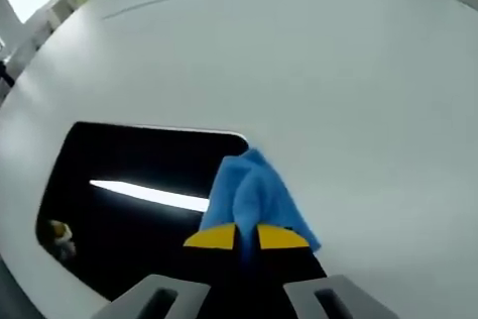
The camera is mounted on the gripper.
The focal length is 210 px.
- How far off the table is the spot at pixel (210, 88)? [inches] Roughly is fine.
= 0
